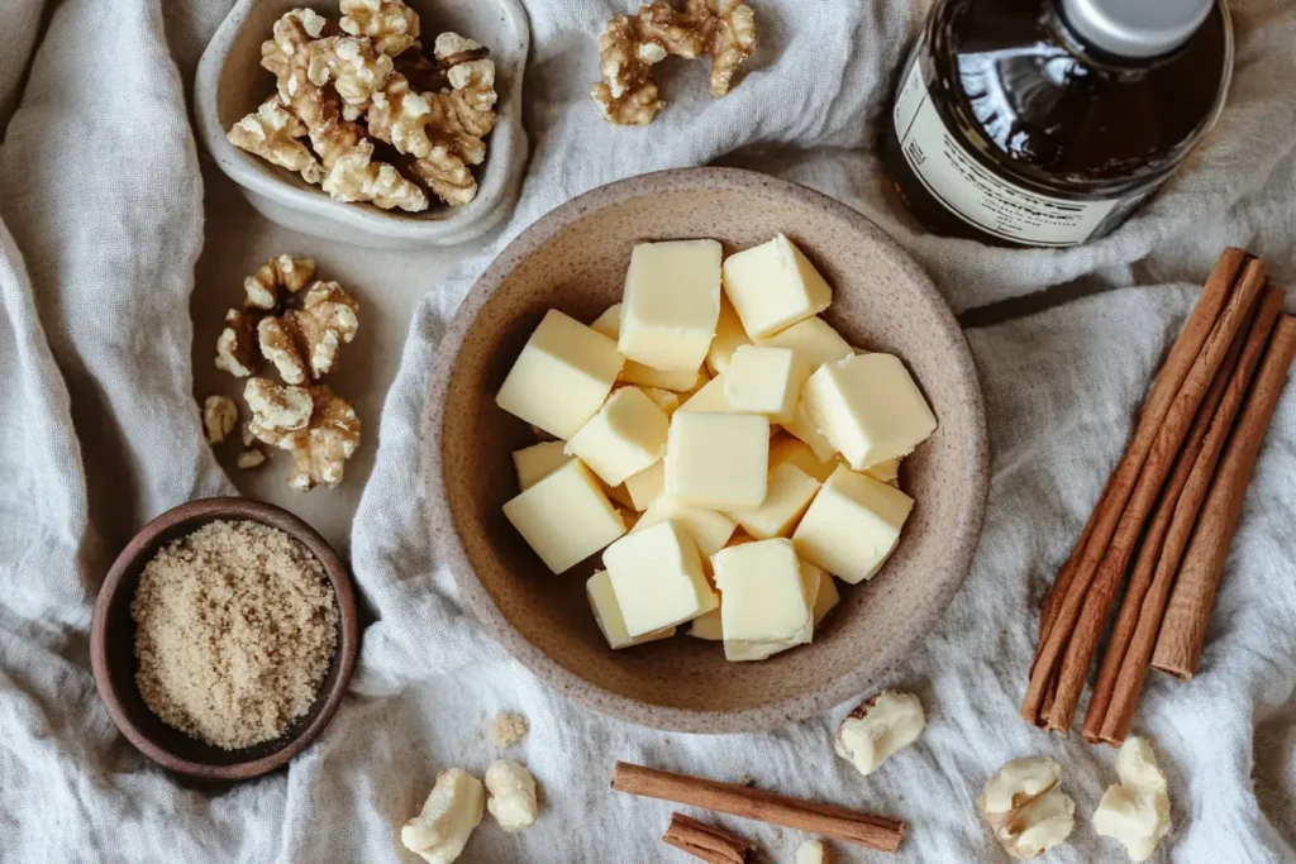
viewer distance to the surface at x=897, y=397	18.9 inches.
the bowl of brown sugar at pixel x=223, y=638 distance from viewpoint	19.8 inches.
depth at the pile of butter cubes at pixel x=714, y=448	18.6 inches.
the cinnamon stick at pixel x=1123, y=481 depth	20.4 inches.
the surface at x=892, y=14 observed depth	20.3 inches.
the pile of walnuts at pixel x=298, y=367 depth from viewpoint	20.8 inches.
